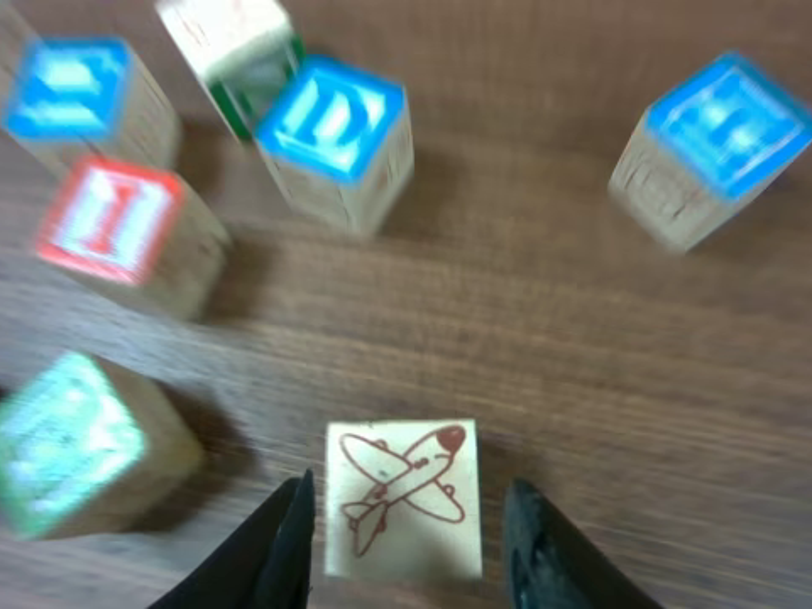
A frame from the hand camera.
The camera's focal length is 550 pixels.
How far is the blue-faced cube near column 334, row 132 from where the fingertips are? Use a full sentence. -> The blue-faced cube near column 334, row 132 lies roughly 9.0 cm from the fingertips.
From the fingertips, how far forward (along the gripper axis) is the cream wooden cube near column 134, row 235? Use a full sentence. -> For the fingertips to be even with the cream wooden cube near column 134, row 235, the arm must advance 5.4 cm.
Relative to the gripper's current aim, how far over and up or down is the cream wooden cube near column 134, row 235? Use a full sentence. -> The gripper is lined up with the cream wooden cube near column 134, row 235 once it moves 6.6 cm to the left and 3.1 cm up.
